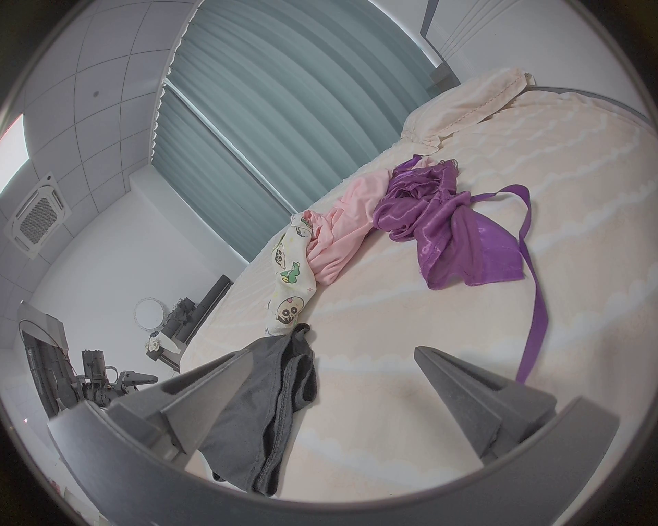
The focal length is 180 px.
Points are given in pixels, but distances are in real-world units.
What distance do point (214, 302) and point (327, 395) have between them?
2.810 m

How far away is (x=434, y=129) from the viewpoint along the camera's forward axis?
368mm

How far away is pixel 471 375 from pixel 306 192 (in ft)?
6.045

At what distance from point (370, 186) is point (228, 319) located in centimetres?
71.7

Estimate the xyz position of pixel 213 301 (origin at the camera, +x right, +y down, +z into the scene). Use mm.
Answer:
(-1716, 565, 2333)

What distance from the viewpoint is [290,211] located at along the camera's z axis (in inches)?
75.49

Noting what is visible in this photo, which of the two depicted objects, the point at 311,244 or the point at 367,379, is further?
the point at 311,244

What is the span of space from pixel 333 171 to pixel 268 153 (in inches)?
26.32

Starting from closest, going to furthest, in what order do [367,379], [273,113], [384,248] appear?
[367,379] < [384,248] < [273,113]

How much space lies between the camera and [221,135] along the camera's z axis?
4.753 feet

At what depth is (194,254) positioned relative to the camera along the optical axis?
2.373m

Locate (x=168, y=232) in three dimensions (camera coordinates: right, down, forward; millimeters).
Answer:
(-2462, -486, 2137)

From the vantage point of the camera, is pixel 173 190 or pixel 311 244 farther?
pixel 173 190

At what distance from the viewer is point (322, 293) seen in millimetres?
290

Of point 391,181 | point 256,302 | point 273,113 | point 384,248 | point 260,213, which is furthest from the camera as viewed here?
point 260,213

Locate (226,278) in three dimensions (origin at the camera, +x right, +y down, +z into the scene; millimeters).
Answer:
(-1635, 240, 2598)

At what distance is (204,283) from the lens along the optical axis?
241.1 centimetres

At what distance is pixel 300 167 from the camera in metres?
1.529

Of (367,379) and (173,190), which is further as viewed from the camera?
(173,190)

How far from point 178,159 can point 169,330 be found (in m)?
2.369

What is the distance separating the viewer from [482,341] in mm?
89

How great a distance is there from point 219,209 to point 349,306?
8.861ft

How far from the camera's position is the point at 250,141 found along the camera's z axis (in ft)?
4.726
